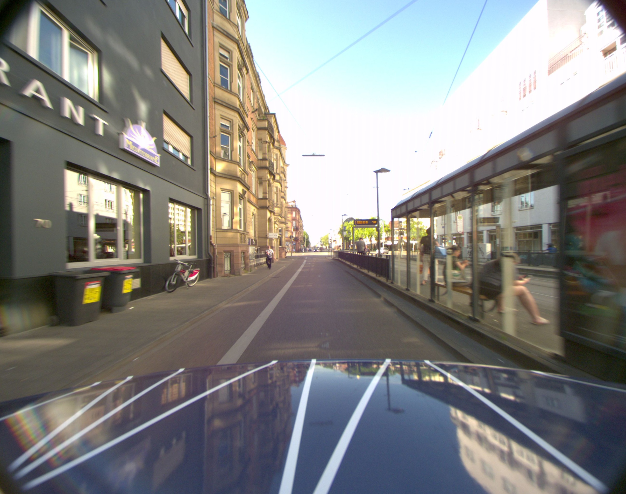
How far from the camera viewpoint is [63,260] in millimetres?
4664

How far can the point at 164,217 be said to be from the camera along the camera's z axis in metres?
7.67

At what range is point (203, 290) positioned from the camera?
8536 mm

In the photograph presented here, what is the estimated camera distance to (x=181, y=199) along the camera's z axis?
8.79 m

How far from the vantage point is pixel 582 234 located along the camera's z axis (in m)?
2.02

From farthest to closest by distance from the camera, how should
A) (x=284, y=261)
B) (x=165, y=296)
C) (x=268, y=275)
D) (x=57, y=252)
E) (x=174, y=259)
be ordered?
(x=284, y=261), (x=268, y=275), (x=174, y=259), (x=165, y=296), (x=57, y=252)

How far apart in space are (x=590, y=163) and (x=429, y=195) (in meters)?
2.90

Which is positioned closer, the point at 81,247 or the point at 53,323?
the point at 53,323

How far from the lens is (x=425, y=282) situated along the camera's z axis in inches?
265

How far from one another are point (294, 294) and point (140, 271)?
484 centimetres

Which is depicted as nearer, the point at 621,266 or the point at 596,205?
the point at 621,266

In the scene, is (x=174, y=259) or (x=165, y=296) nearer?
(x=165, y=296)

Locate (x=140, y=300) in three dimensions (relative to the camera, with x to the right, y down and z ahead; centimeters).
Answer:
(-521, 153, 658)

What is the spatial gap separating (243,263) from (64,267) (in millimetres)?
8959

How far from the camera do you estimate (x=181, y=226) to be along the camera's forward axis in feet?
34.9

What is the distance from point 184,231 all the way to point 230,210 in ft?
11.2

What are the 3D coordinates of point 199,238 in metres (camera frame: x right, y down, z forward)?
(-5.35, -0.50, 10.26)

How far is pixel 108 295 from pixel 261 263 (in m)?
13.7

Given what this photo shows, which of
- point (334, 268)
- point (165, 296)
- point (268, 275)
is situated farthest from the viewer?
point (334, 268)

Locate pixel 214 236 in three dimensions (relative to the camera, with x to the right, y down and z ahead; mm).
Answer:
(-5192, -694, 11389)

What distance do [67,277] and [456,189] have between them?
811cm

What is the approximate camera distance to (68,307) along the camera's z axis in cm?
410

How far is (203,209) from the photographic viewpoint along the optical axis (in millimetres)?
10483
